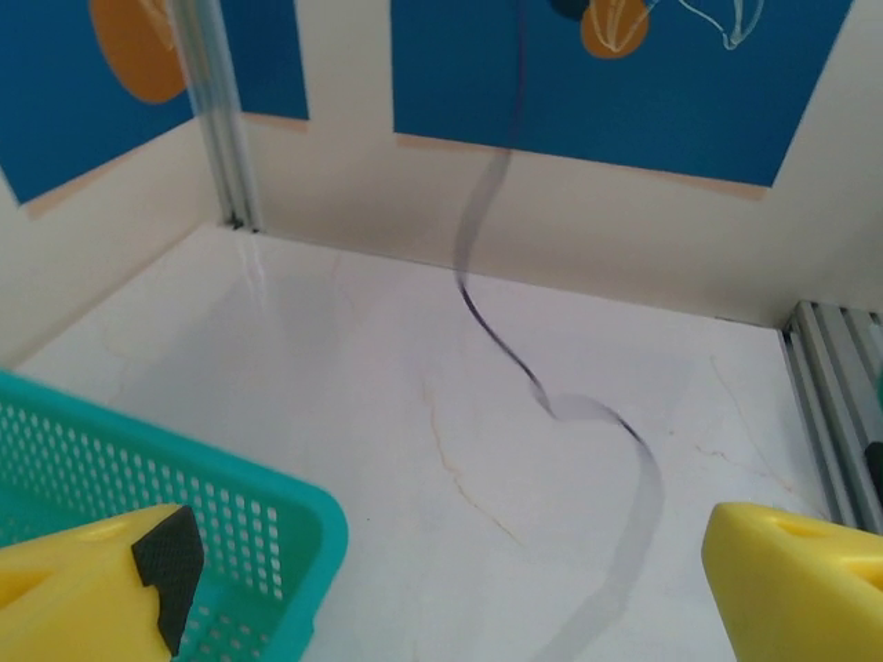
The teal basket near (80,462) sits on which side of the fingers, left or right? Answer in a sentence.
For the teal basket, it's left.

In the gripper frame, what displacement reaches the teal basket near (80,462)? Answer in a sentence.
You'd move 235 mm to the left, 154 mm down and 203 mm forward.

